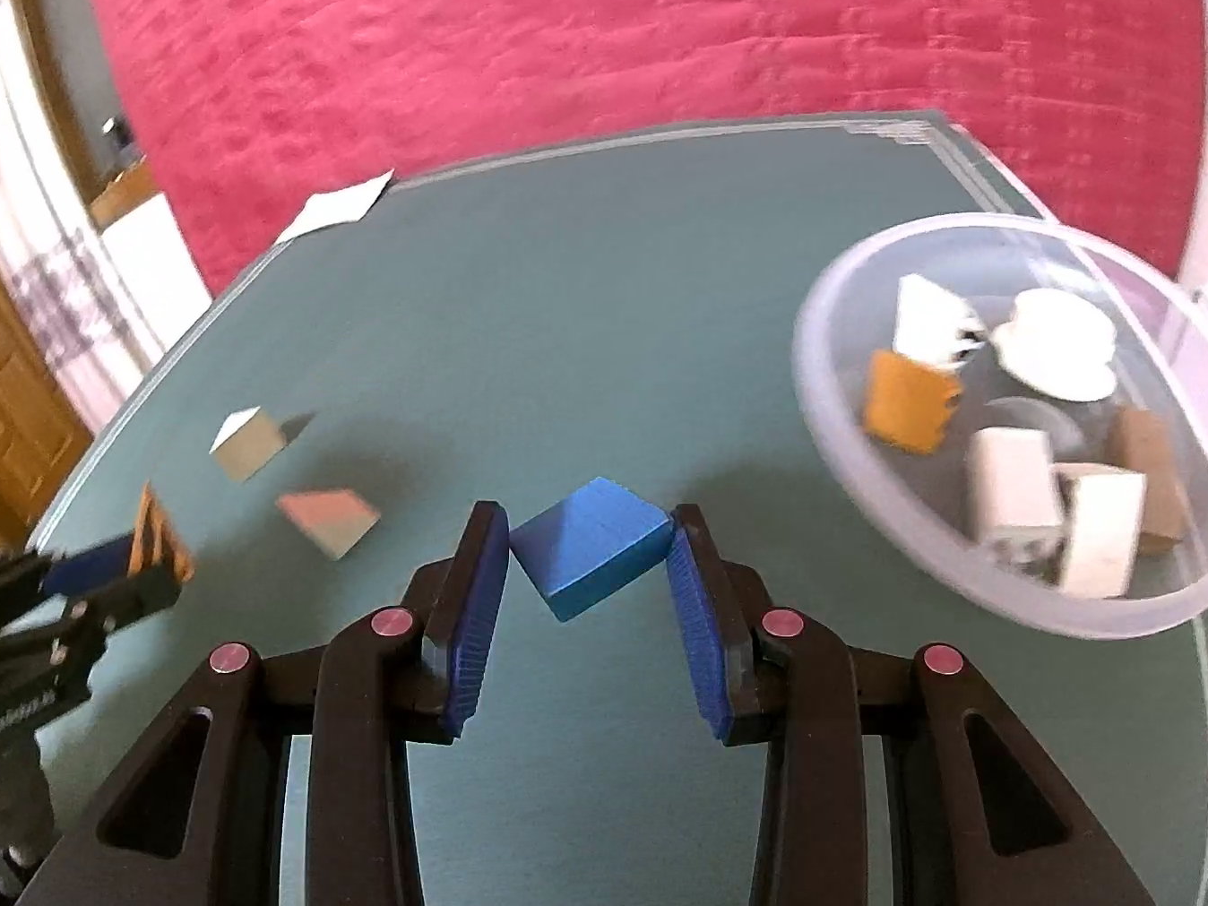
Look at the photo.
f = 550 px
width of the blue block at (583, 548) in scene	2.9 cm.
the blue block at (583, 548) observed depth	10.6 cm.
